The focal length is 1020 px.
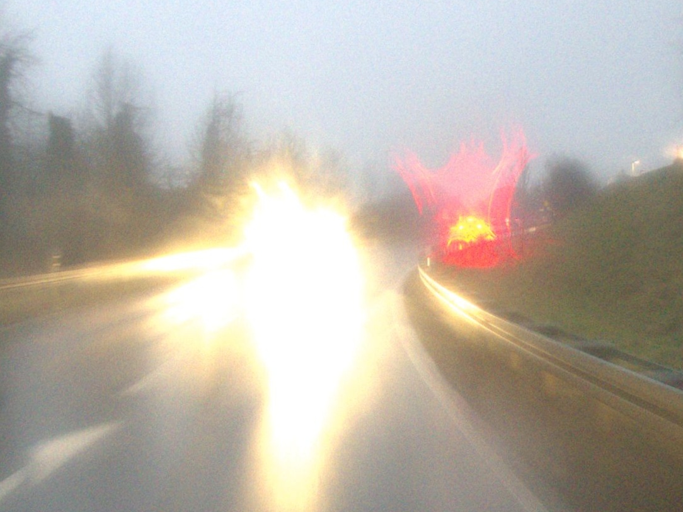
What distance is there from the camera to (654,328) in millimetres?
16367

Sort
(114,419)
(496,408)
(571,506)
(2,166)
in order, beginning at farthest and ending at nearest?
(2,166), (496,408), (114,419), (571,506)

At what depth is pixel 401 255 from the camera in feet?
79.2

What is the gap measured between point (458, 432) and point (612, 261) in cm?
1605

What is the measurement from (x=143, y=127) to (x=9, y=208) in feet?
96.5

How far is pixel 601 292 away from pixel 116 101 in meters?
22.6

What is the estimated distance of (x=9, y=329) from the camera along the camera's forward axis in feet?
55.4

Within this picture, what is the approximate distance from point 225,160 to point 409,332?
36319 millimetres

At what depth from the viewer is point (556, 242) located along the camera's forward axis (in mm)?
35084

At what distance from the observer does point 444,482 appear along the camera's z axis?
6.79 metres

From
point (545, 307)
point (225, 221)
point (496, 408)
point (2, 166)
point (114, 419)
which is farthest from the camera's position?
point (2, 166)

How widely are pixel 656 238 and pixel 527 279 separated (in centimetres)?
985

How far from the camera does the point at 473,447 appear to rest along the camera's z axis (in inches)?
325

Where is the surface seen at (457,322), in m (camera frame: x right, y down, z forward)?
(2.27, 1.25, 20.09)

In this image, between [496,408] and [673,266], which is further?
[673,266]

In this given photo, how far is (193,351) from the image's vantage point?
14.2 meters

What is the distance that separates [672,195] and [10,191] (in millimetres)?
48719

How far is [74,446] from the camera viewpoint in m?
7.66

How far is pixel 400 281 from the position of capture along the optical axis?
2431cm

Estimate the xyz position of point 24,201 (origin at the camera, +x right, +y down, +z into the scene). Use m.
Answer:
(-20.24, -3.29, 64.31)

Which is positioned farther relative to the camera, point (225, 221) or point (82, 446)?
point (225, 221)

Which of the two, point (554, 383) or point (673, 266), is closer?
point (554, 383)

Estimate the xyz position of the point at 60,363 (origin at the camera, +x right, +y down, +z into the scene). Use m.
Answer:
(-6.16, 2.25, 22.15)
